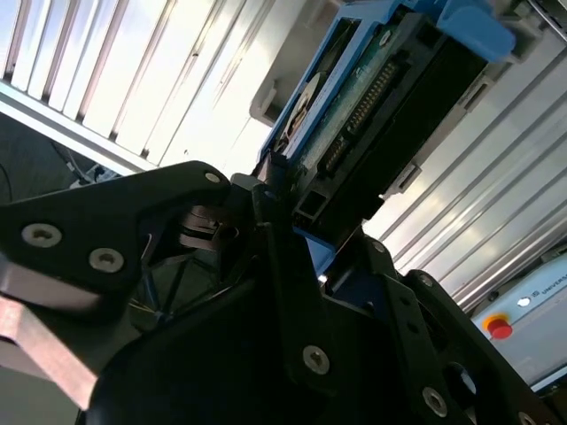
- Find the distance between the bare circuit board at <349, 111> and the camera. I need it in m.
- About 0.110m.
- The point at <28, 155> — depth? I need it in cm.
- About 131.3cm.
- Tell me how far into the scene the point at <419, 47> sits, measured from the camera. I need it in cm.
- About 9.6cm.
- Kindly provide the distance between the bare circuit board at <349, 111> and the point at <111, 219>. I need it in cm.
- About 7.5cm.
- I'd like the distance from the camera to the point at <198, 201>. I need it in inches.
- About 4.1in.
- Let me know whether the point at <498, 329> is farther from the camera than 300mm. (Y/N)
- Y.
